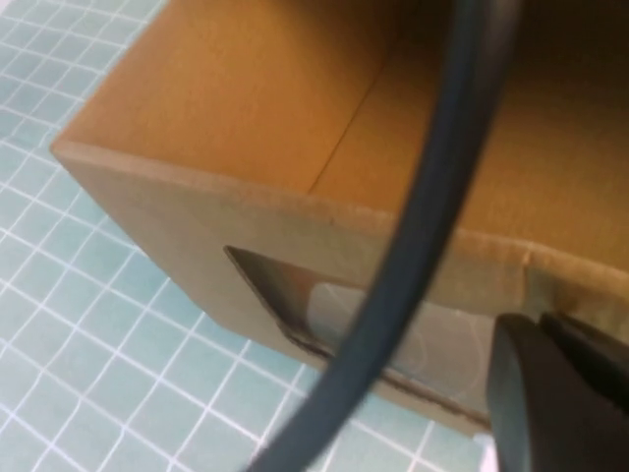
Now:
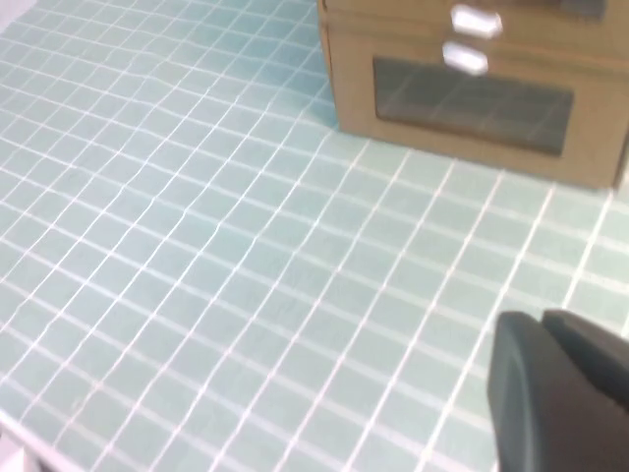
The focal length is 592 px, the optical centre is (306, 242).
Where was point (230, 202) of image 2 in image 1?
out of view
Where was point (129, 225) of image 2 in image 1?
out of view
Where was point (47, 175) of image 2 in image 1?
out of view
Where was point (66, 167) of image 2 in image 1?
out of view
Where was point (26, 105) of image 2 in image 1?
out of view
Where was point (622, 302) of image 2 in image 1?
out of view
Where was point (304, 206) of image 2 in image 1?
out of view
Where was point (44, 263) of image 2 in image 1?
out of view
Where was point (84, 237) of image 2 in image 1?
out of view
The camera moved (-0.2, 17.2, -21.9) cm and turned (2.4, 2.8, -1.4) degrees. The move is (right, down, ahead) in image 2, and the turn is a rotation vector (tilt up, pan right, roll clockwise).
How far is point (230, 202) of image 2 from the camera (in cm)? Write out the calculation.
Same point in image 1: out of view, so can't triangulate
Depth ≈ 48.8 cm
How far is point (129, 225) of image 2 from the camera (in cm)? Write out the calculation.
Same point in image 1: out of view, so can't triangulate
Depth ≈ 49.6 cm
